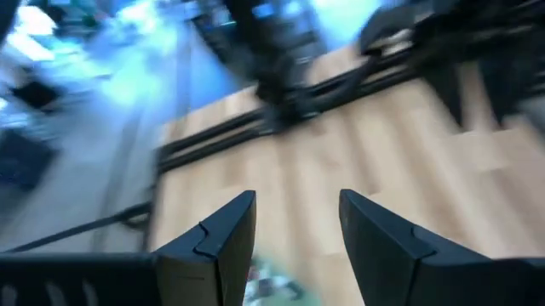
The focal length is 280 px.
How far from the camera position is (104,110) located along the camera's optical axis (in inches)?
126.66

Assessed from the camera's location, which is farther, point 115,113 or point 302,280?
point 115,113

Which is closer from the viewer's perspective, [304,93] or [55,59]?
[304,93]

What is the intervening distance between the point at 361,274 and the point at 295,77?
20.13 inches

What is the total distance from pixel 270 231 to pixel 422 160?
287 millimetres

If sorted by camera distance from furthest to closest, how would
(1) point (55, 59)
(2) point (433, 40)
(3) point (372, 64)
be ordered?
1. (1) point (55, 59)
2. (3) point (372, 64)
3. (2) point (433, 40)

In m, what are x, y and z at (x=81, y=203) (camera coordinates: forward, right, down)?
(2.353, -1.661, 0.412)

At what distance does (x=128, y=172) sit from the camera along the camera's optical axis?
232.1cm

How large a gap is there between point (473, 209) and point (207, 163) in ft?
1.73

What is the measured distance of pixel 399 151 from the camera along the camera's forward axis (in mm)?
478

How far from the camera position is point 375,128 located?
524 millimetres

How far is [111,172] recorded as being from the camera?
2.43 meters

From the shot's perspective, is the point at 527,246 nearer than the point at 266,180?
Yes

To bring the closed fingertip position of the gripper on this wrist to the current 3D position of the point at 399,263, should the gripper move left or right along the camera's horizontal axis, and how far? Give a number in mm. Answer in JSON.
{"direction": "right", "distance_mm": 19}

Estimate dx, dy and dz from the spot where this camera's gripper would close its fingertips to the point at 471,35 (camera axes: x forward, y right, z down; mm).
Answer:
(110, 149, -117)

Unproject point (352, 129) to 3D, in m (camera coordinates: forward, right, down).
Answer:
(0.545, 0.155, -0.052)

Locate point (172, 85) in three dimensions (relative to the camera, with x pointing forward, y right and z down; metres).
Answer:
(2.848, -1.054, -0.731)

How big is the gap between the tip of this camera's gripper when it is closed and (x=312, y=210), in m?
0.39

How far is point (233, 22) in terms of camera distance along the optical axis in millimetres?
443

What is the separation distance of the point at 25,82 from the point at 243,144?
3878 mm

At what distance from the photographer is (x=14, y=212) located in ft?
9.06

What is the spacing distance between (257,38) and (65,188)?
9.699ft

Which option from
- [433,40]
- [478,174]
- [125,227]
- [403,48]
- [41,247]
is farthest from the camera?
[41,247]

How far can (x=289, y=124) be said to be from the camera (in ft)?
2.00

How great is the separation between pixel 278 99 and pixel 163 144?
374 millimetres

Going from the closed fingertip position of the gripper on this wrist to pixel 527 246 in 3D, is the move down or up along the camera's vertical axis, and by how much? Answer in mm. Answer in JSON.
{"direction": "down", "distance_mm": 94}

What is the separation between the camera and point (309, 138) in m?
0.58
